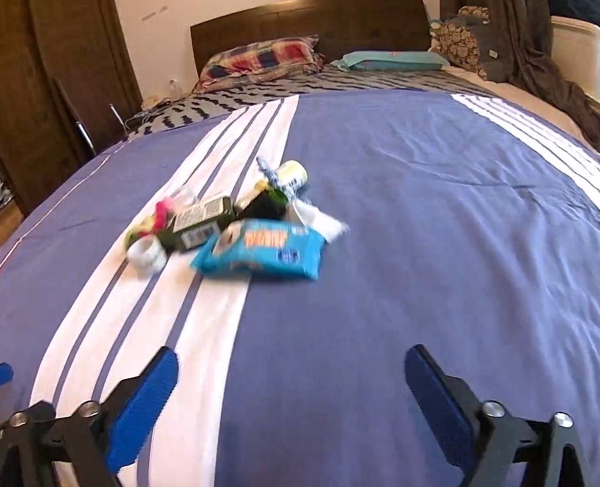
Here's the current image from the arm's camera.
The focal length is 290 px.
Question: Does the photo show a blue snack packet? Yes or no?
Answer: yes

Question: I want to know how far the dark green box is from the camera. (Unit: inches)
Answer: 9.9 in

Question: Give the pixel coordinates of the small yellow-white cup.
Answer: (295, 176)

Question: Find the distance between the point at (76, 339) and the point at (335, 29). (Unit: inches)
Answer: 73.8 in

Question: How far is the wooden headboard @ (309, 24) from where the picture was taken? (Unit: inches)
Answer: 54.3 in

